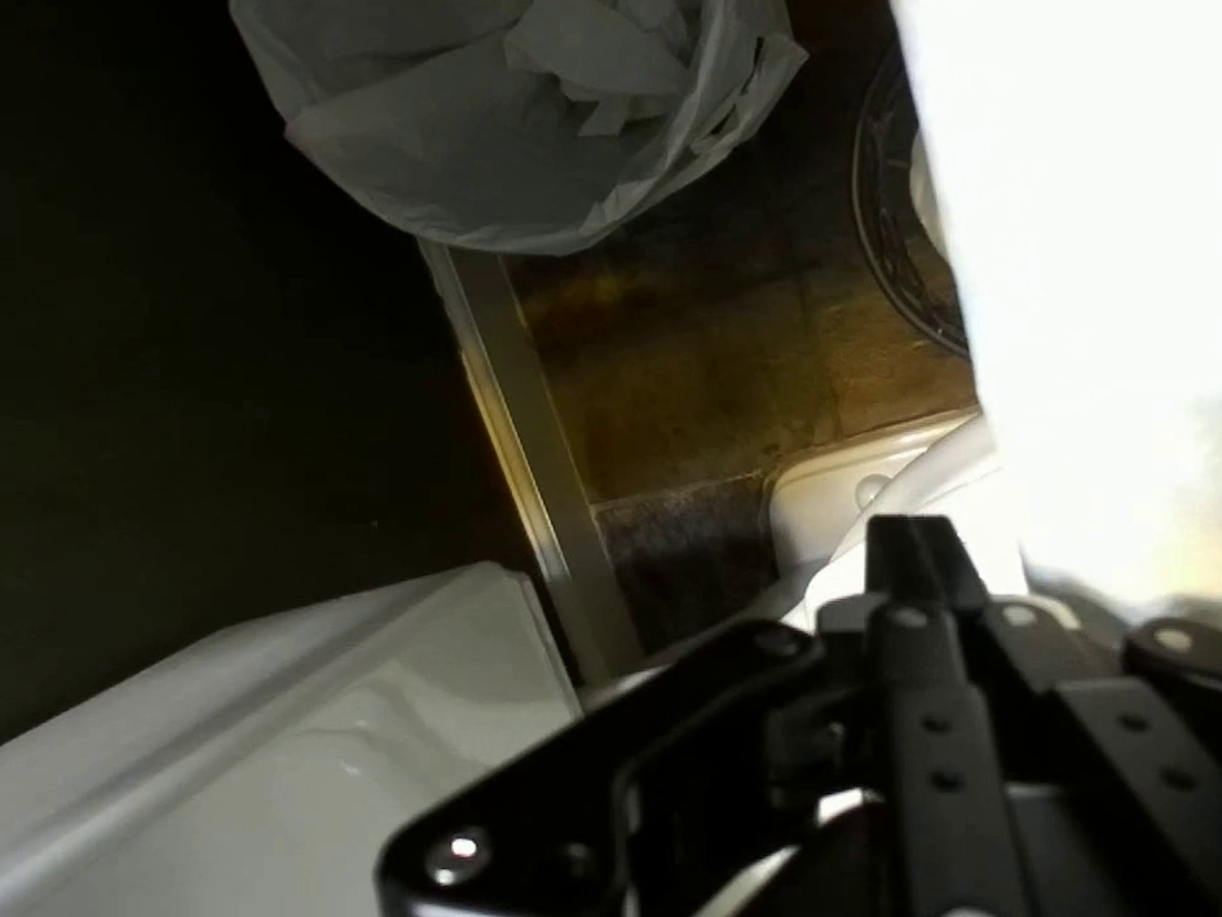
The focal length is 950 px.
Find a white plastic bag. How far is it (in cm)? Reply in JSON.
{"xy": [455, 93], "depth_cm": 60.7}
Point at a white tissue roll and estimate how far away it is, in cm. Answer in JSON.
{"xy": [1190, 203], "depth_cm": 13.7}
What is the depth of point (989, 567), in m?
0.36
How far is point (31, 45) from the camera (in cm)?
48.7
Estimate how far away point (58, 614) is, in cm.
43.1
